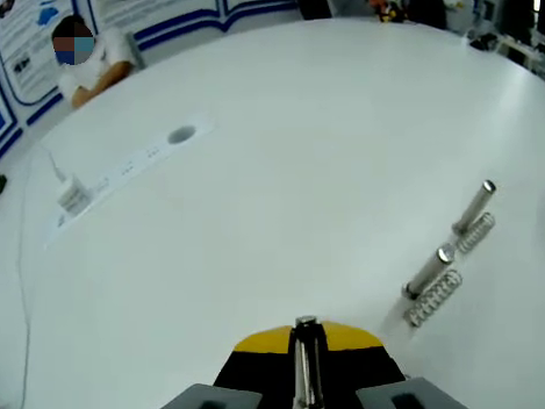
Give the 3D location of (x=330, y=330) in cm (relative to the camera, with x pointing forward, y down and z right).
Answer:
(9.2, 5.3, 2.3)

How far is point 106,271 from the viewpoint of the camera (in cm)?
19.1

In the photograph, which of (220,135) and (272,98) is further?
(272,98)

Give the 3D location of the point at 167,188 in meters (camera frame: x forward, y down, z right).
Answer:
(0.247, -0.017, -0.112)

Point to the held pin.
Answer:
[307,367]

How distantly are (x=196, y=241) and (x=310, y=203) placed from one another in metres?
0.10

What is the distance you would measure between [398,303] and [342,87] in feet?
1.08

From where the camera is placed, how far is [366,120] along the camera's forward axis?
283 millimetres

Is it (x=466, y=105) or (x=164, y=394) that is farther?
(x=466, y=105)

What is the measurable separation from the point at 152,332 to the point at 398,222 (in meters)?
0.21

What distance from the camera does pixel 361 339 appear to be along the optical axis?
8.0 cm

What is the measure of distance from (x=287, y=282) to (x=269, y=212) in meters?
0.07

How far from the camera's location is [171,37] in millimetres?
1465

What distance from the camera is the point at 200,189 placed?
238 mm

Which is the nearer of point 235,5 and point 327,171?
point 327,171

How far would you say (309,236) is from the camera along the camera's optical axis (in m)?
0.19

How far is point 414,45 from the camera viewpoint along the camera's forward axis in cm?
56.0

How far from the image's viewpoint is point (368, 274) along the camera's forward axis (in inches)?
6.37
